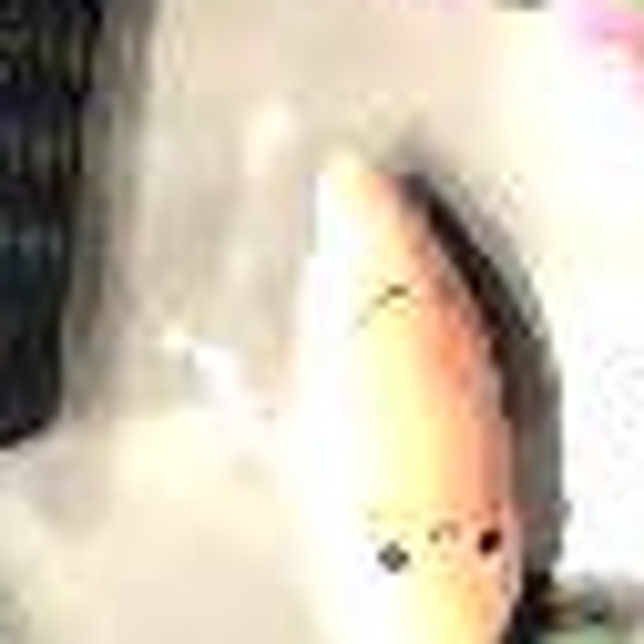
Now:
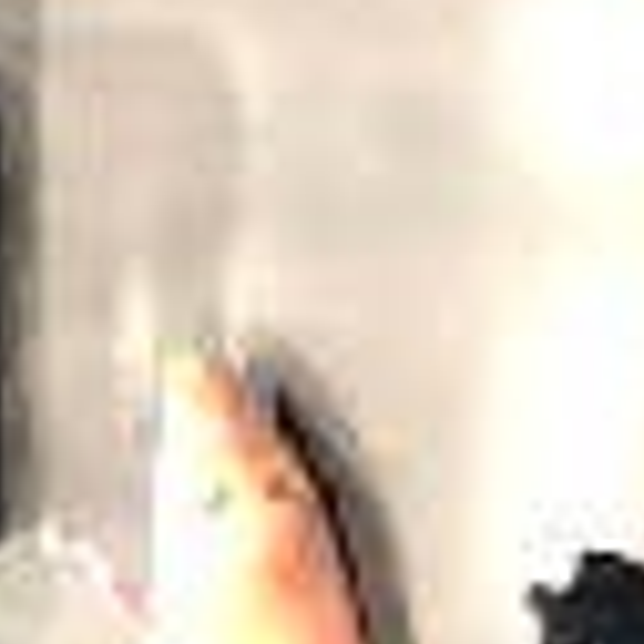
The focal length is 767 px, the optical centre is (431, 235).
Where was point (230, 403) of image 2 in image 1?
[390, 201]
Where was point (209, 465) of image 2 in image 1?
[369, 262]
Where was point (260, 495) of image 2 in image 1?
[425, 295]
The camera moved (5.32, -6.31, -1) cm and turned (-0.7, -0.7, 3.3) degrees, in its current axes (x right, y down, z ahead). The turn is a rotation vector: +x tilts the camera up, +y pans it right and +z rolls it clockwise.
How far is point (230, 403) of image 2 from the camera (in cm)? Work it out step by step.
In image 1: (390, 201)
Lens distortion: small
With the camera's turn undone = (390, 201) rotated by (0.7, 0.7, -3.3) degrees = (397, 194)
Parallax in y = 194 − 403 = -209 px
Pixels from centre = 194 − 235 = -41 px
Depth = (focal length × move down − pixels from centre × move ahead) ÷ parallax = (767 × (-6.31) − (-41) × (-1)) ÷ (-209) = (-4839.77 − 41) ÷ (-209) = -4880.77 ÷ (-209) = 23.4 cm
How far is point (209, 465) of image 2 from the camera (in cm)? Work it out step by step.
In image 1: (369, 262)
Lens distortion: too large to triangulate
Depth by eye ≈ 21.6 cm
